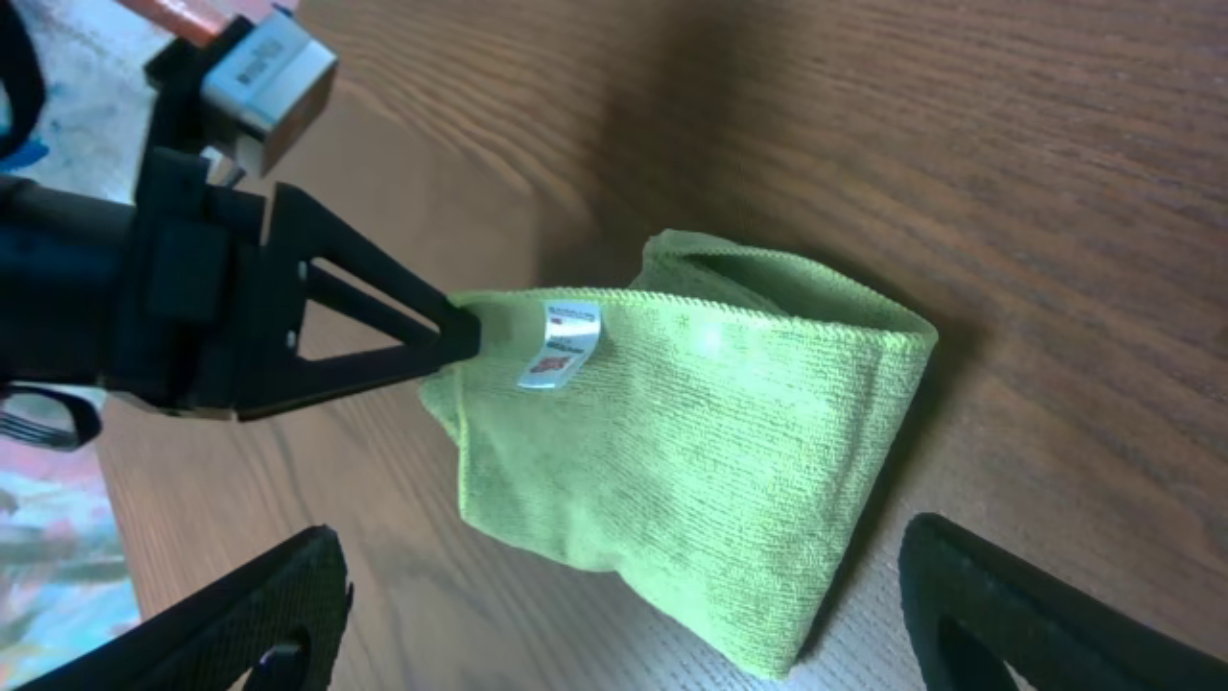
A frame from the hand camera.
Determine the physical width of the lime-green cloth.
5.5 inches
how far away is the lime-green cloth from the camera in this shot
8.3 inches
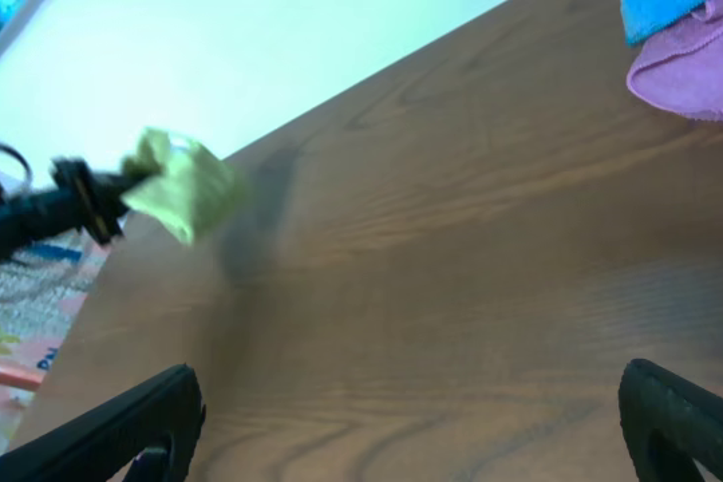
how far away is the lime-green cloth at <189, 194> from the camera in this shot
19.9 inches
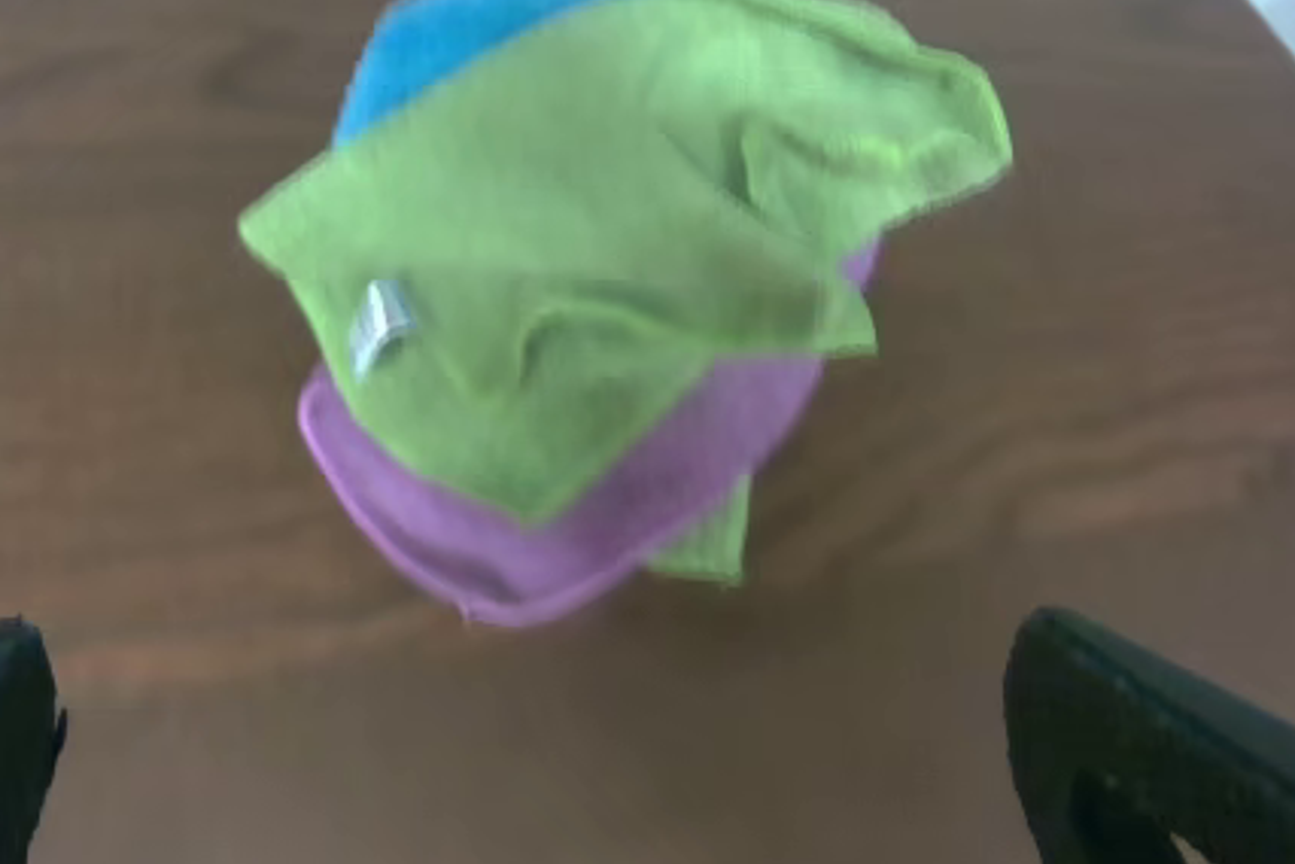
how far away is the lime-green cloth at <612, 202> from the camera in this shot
11.5 inches
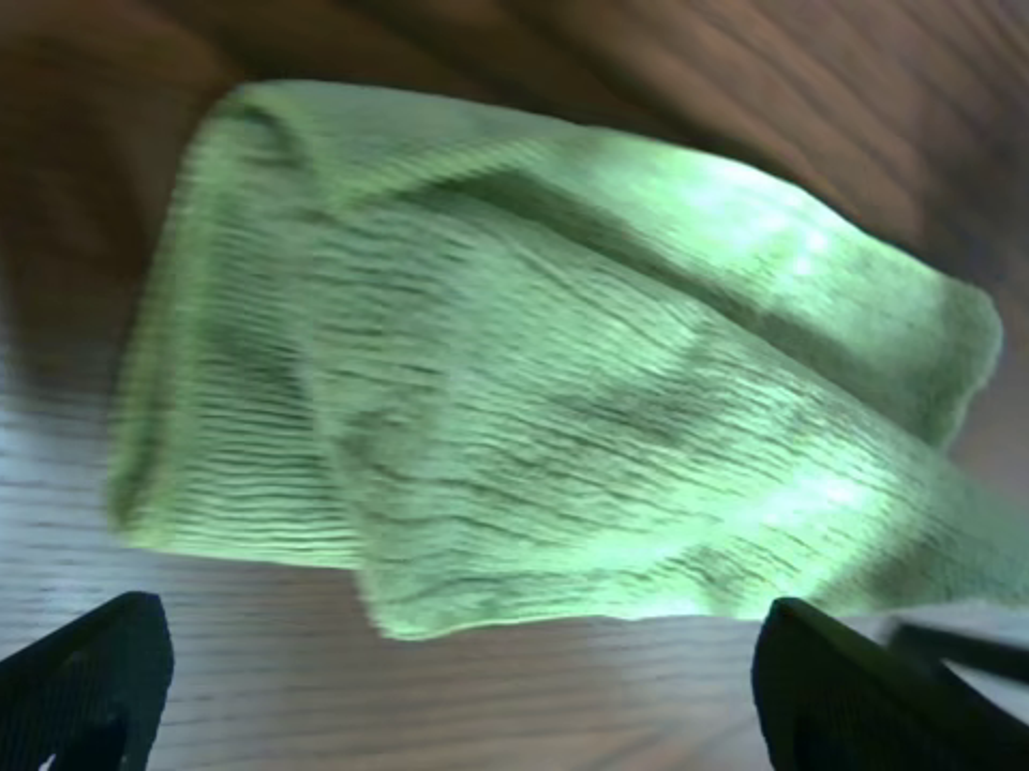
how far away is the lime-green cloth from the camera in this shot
5.8 inches
